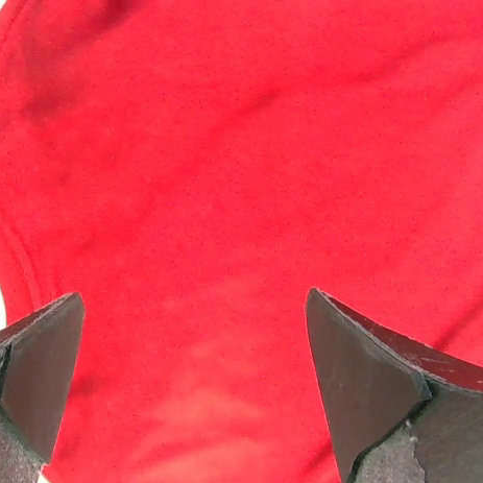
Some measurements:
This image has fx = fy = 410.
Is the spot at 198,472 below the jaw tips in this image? Yes.
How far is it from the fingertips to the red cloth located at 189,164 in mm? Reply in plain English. The Euclidean distance from the gripper fingertips to the red cloth located at 189,164 is 134mm.
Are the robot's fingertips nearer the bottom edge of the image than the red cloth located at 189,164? Yes.
